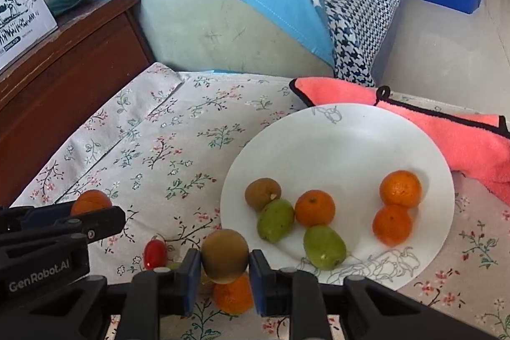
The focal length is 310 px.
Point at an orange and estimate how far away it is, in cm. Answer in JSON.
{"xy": [315, 207], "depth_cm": 22.4}
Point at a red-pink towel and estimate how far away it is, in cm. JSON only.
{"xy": [477, 145], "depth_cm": 19.4}
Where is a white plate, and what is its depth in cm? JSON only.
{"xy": [341, 149], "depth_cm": 27.7}
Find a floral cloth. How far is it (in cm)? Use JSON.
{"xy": [161, 147], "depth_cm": 38.5}
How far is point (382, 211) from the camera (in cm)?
20.1
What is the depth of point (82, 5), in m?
0.503
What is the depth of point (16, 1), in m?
0.326
